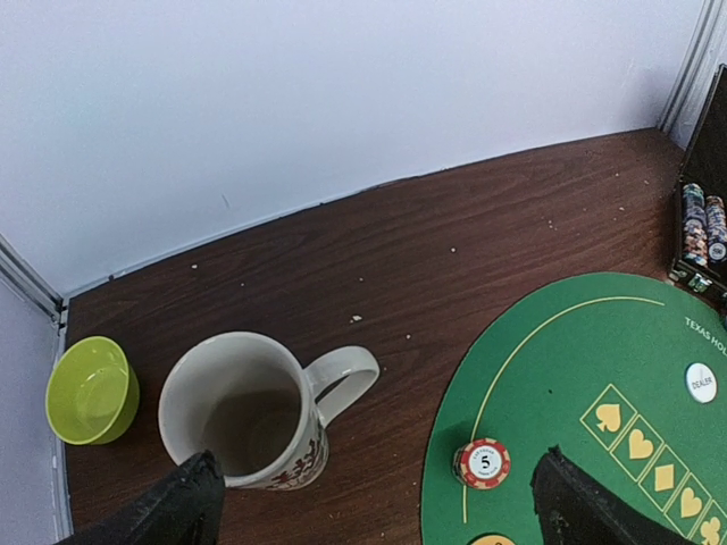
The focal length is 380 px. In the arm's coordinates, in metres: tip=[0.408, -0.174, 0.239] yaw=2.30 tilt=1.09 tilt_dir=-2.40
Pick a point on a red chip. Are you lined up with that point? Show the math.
Red chip: pixel (484, 462)
Spot straight below the gripper: (388, 516)
Gap right in the image ≈ 0.075 m
Gap up in the image ≈ 0.038 m
Image right, in the arm's axes = (cos(yaw), sin(yaw)) = (cos(2.30), sin(2.30)) = (-0.666, 0.746)
Image up, in the arm's axes = (-sin(yaw), cos(yaw)) = (-0.746, -0.666)
Move = gap right × image right + gap up × image up = 0.075 × (-0.666, 0.746) + 0.038 × (-0.746, -0.666) = (-0.078, 0.031) m
Target = tip + move = (0.408, -0.174) + (-0.078, 0.031) = (0.330, -0.143) m
Length of the move = √((-0.078)² + 0.031²) = 0.084 m
Lined up (within 0.02 m)? 0.084 ≥ 0.02, so no
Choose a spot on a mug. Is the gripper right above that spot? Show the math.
Mug: pixel (244, 409)
Spot straight below the gripper: (388, 516)
Gap right in the image ≈ -0.116 m
Gap up in the image ≈ 0.080 m
Image right, in the arm's axes = (cos(yaw), sin(yaw)) = (cos(2.30), sin(2.30)) = (-0.666, 0.746)
Image up, in the arm's axes = (-sin(yaw), cos(yaw)) = (-0.746, -0.666)
Move = gap right × image right + gap up × image up = -0.116 × (-0.666, 0.746) + 0.080 × (-0.746, -0.666) = (0.018, -0.140) m
Target = tip + move = (0.408, -0.174) + (0.018, -0.140) = (0.426, -0.314) m
Length of the move = √(0.018² + (-0.140)²) = 0.141 m
Lined up (within 0.02 m)? 0.141 ≥ 0.02, so no
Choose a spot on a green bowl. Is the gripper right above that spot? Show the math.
Green bowl: pixel (91, 390)
Spot straight below the gripper: (388, 516)
Gap right in the image ≈ -0.317 m
Gap up in the image ≈ 0.091 m
Image right, in the arm's axes = (cos(yaw), sin(yaw)) = (cos(2.30), sin(2.30)) = (-0.666, 0.746)
Image up, in the arm's axes = (-sin(yaw), cos(yaw)) = (-0.746, -0.666)
Move = gap right × image right + gap up × image up = -0.317 × (-0.666, 0.746) + 0.091 × (-0.746, -0.666) = (0.143, -0.297) m
Target = tip + move = (0.408, -0.174) + (0.143, -0.297) = (0.551, -0.471) m
Length of the move = √(0.143² + (-0.297)²) = 0.330 m
Lined up (within 0.02 m)? 0.330 ≥ 0.02, so no
